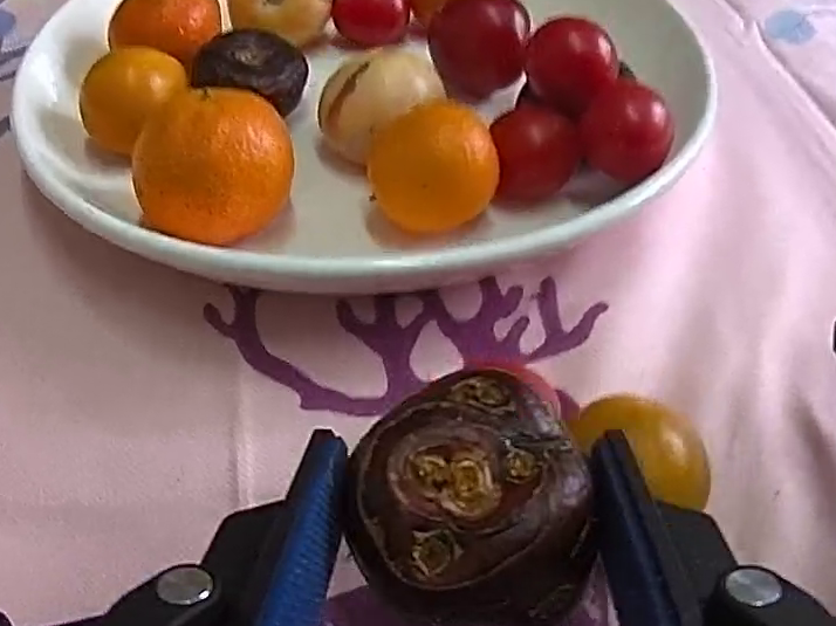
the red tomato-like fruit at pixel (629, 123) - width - 3 cm
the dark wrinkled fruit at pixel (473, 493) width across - 4 cm
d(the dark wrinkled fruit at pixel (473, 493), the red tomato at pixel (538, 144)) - 13 cm
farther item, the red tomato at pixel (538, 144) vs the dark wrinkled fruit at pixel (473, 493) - the red tomato
